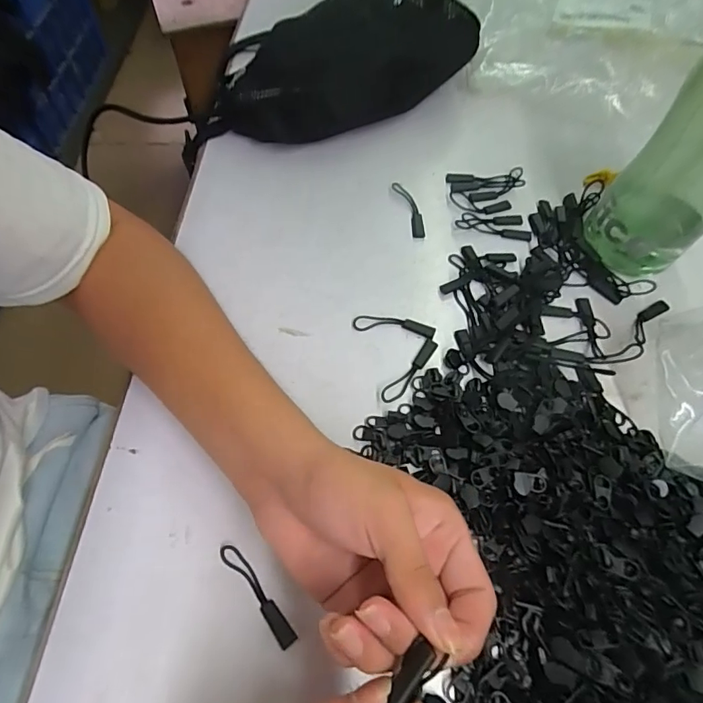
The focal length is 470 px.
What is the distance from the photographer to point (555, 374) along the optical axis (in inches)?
13.48

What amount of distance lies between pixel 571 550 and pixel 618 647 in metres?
0.04

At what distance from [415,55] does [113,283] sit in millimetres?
305

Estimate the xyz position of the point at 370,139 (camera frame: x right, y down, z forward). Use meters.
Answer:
(0.017, -0.203, 0.442)

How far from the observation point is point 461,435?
312mm

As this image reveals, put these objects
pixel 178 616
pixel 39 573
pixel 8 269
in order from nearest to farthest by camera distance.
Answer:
1. pixel 8 269
2. pixel 178 616
3. pixel 39 573

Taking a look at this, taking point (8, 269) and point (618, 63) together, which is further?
point (618, 63)

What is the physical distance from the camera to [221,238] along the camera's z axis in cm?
38.7

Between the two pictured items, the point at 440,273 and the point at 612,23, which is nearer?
the point at 440,273

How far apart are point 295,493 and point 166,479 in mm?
120

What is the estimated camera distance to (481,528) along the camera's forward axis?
0.955ft

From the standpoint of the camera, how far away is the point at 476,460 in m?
0.30

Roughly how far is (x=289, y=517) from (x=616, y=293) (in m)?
0.30

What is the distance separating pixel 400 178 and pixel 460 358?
0.595 ft

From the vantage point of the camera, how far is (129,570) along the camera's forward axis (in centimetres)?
27.7

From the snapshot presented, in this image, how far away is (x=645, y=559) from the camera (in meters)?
0.28

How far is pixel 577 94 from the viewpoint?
454 millimetres

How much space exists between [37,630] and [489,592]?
30.4 centimetres

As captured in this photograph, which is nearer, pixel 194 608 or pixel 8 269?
pixel 8 269

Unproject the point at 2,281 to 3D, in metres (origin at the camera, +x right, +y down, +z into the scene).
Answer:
(-0.195, -0.039, 0.251)

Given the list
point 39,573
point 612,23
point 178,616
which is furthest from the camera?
point 612,23

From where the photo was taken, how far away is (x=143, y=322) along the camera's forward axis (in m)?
0.29

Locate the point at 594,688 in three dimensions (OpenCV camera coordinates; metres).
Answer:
(0.116, 0.162, 0.248)
